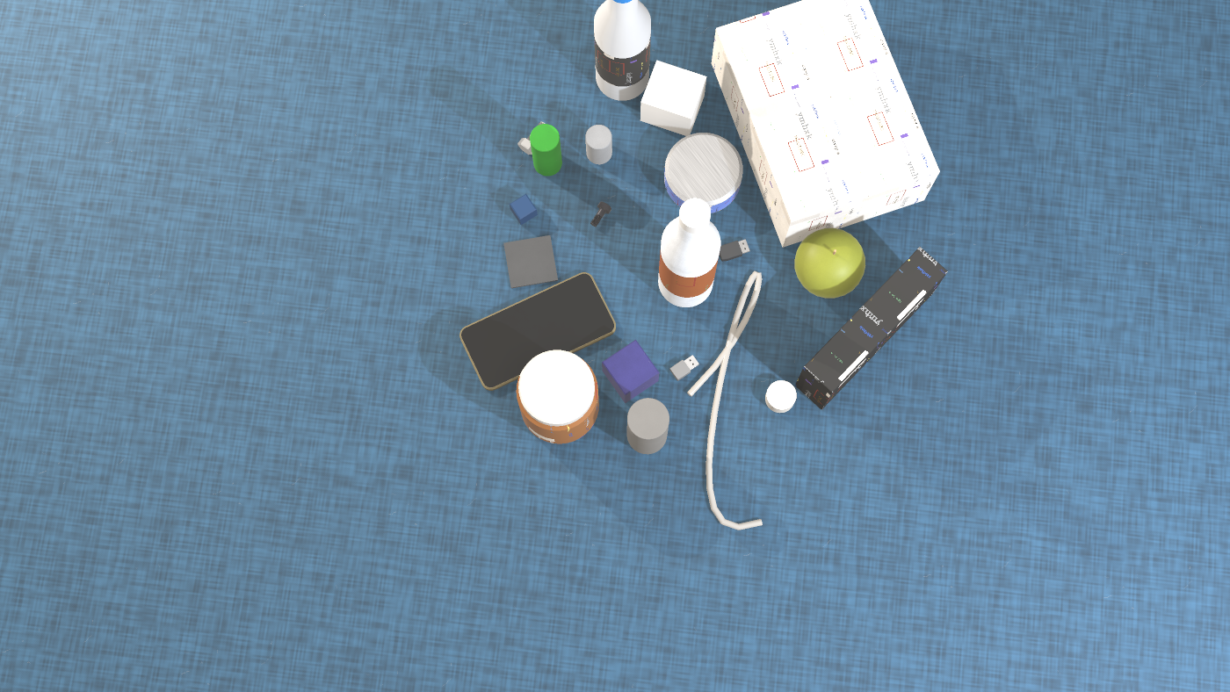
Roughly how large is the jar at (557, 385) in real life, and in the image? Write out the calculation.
Actual size ≈ 9.9 cm
Edge pixels: (557, 349), (557, 443)
Apparent size = 443 − 349 = 94 px
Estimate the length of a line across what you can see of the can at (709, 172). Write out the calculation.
Actual size ≈ 8.4 cm
Edge pixels: (665, 164), (741, 179)
Apparent size = √((741 − 665)² + (179 − 164)²) = 77 px
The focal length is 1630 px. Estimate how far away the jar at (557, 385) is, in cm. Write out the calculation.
Distance = focal length × actual size / apparent size = 1630 × 9.9 / 94 = 171.7 cm
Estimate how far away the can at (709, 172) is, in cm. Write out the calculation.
Distance = focal length × actual size / apparent size = 1630 × 8.4 / 77 = 177.8 cm
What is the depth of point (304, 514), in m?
1.710
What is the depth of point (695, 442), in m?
1.727
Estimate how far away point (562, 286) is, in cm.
176.0
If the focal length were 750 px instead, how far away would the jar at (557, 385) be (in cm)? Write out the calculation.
Distance = focal length × actual size / apparent size = 750 × 9.9 / 94 = 79.0 cm
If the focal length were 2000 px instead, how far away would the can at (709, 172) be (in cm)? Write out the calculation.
Distance = focal length × actual size / apparent size = 2000 × 8.4 / 77 = 218.2 cm
